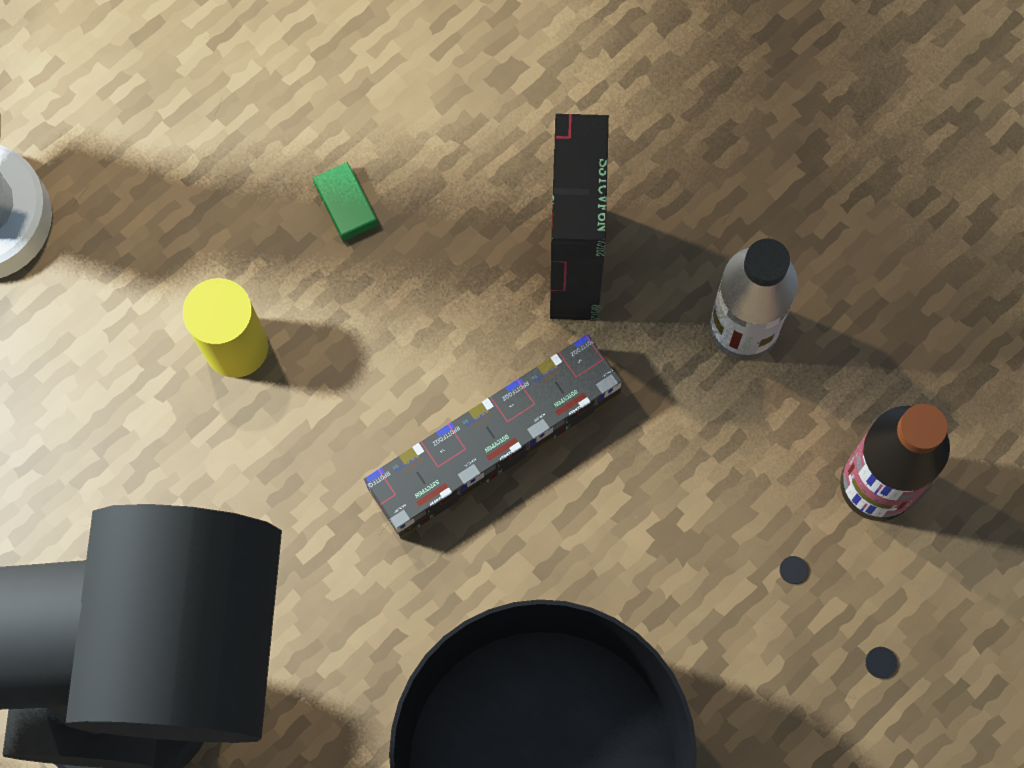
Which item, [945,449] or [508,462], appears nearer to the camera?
[945,449]

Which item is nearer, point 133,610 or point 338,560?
point 133,610

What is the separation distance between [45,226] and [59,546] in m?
0.24

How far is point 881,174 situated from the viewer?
4.770 ft

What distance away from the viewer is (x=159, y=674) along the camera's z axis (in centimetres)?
89.7

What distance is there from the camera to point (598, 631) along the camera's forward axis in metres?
1.31

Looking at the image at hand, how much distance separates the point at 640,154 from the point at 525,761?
47.1cm

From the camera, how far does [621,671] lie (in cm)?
135.1

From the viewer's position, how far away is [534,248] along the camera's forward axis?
1442 millimetres

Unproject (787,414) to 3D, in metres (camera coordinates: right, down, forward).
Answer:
(0.205, 0.023, 1.404)

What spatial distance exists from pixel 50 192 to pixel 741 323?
0.54 meters

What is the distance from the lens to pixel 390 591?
1373 mm

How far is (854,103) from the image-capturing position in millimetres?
1470

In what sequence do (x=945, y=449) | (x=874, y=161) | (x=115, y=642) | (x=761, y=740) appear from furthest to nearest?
(x=874, y=161) → (x=761, y=740) → (x=945, y=449) → (x=115, y=642)

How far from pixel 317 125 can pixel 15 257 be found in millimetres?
251

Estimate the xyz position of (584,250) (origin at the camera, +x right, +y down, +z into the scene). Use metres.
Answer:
(0.049, -0.090, 1.275)

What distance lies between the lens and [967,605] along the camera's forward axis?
1.36m
